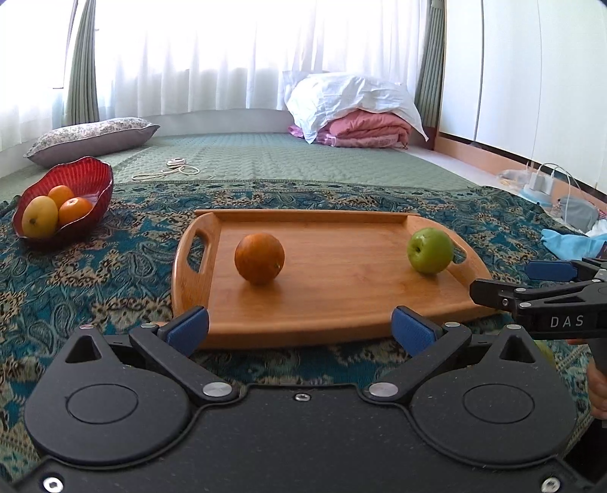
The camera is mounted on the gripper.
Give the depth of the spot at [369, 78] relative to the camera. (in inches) 52.8 inches
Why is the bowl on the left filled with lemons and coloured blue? The bowl is actually red, and the fruits in it are orange and yellowish rounded ones rather than evident lemons.
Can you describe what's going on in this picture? A black gripper with blue pads reaches toward a wooden tray holding an orange and an apple, set on a patterned teal cloth. A red bowl of fruit sits to the left, and another black device pokes in from the right. Behind them are a green quilted surface, a pillow, folded bedding and bright windows with sheer curtains.
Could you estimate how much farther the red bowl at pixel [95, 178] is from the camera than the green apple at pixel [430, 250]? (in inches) 4.6 inches
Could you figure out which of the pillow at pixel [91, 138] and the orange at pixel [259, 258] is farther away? the pillow
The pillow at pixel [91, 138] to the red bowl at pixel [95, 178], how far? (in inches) 31.8 inches
